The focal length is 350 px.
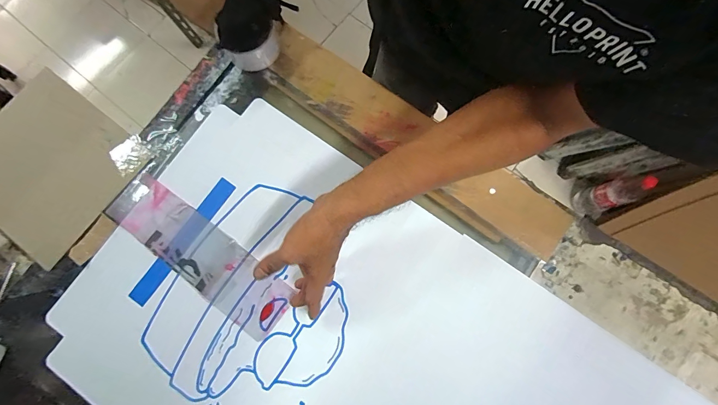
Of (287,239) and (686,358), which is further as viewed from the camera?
(686,358)

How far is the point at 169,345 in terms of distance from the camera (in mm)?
460

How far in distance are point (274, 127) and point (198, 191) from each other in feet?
0.47

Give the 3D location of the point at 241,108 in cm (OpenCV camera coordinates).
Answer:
(-17.7, -14.2, 52.5)

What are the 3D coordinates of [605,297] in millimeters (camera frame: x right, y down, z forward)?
(329, 126, 465)

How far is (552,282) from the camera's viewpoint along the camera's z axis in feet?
1.54

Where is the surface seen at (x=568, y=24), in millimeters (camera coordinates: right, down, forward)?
(121, -103, 202)

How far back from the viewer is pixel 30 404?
1.485ft

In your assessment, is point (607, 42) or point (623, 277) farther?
point (623, 277)

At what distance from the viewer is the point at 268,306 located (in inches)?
18.51

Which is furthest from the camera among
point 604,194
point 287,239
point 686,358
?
point 604,194

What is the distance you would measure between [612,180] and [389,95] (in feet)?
3.00

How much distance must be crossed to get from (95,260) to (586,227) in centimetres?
68.1

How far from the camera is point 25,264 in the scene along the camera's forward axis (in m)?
0.55

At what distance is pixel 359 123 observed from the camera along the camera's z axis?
518mm

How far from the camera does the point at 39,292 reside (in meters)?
0.47

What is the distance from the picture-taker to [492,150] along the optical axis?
33.6 centimetres

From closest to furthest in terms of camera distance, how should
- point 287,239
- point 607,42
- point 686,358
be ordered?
point 607,42 < point 287,239 < point 686,358

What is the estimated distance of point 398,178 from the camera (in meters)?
0.35

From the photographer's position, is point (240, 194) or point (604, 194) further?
point (604, 194)

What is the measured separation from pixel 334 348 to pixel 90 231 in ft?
1.22

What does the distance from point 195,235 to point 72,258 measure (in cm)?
16.3

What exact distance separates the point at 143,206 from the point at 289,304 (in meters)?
0.25
